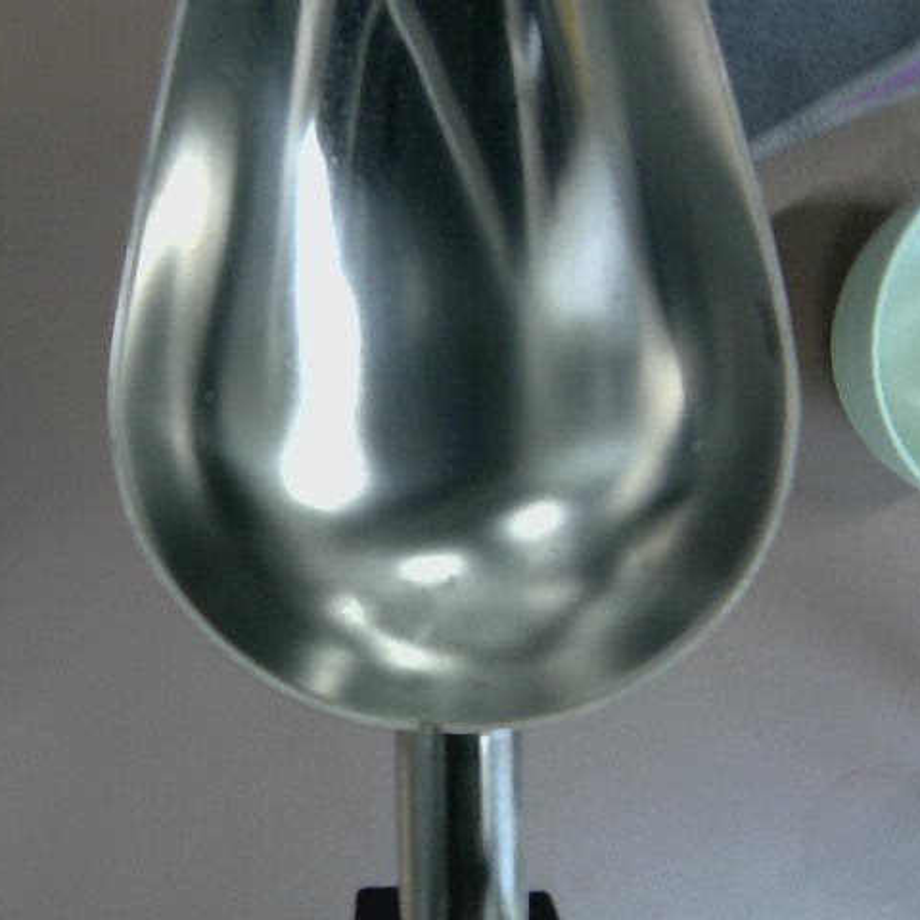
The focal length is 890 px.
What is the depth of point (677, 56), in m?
0.15
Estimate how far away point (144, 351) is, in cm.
14.5
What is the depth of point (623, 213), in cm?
14.7
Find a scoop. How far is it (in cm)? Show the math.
Pixel: (455, 391)
Opposite edges: (115, 460), (790, 460)
Size in pixels = 790 - 115 = 675 px
Real size ~ 11.0 cm
Distance = focal length * real size / size in pixels = 890 * 11.0 / 675 = 14.5 cm
